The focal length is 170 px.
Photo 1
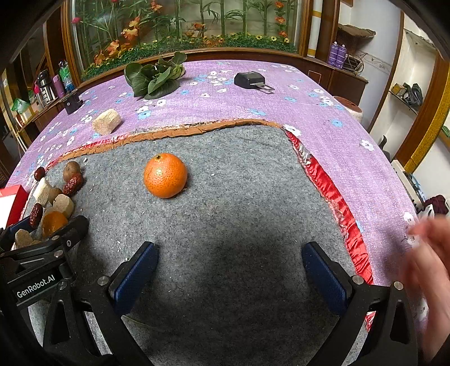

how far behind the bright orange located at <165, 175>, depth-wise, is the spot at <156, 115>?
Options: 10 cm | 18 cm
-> 10 cm
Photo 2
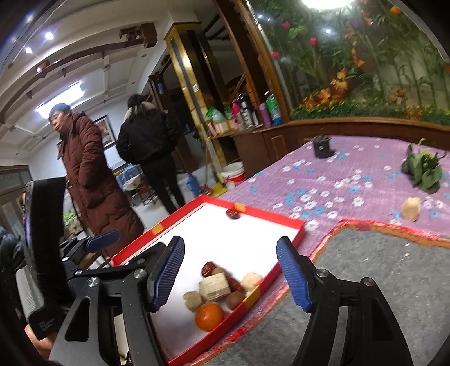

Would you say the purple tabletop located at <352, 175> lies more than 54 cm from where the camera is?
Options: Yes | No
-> No
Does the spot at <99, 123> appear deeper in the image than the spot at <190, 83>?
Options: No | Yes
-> Yes
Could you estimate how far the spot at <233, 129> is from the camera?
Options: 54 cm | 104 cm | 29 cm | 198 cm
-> 198 cm
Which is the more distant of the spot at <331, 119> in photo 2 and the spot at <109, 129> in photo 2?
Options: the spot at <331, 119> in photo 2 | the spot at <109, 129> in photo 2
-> the spot at <109, 129> in photo 2
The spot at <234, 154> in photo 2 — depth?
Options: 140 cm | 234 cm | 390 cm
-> 234 cm
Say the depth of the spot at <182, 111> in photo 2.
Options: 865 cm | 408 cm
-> 408 cm
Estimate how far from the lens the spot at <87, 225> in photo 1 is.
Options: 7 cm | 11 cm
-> 11 cm
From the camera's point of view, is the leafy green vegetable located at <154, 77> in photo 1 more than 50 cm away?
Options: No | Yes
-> No
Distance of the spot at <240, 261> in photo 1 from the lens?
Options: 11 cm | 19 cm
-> 11 cm
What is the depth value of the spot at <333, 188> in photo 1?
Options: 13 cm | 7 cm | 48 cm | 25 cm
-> 13 cm
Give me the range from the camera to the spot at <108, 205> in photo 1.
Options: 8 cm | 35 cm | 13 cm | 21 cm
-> 13 cm
